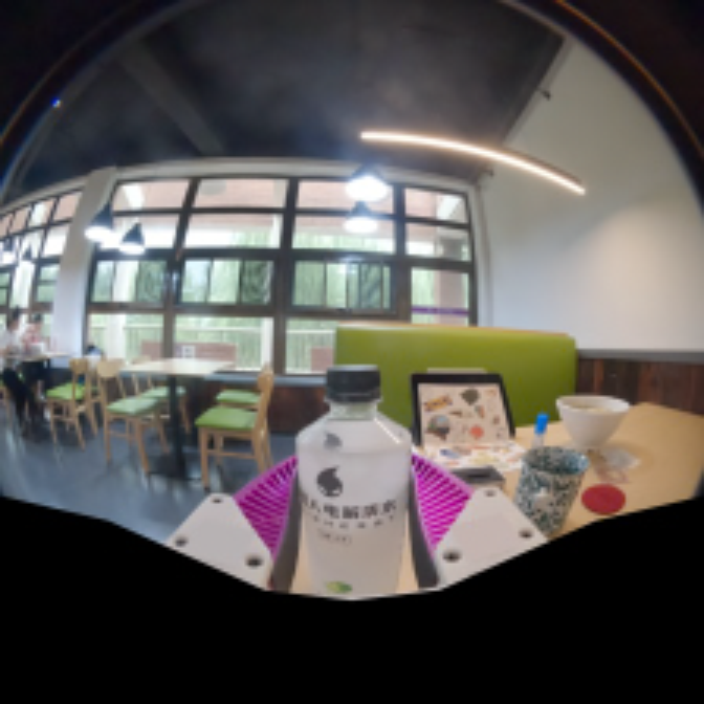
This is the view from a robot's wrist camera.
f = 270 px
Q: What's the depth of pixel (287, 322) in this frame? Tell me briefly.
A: 2.98 meters or so.
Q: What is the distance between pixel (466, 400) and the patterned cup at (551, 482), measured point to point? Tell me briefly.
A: ~0.42 meters
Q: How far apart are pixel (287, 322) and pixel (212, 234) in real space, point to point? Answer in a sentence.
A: I get 1.45 meters.
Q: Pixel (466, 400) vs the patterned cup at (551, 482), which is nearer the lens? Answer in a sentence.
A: The patterned cup at (551, 482) is nearer.
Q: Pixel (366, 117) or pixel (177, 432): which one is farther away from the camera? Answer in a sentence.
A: Pixel (366, 117) is further away.
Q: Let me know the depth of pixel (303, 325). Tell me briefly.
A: Around 3.01 meters.
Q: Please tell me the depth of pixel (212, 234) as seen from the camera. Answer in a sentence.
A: That's 2.74 meters.
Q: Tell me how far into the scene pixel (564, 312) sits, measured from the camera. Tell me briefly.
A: Depth: 1.58 meters.
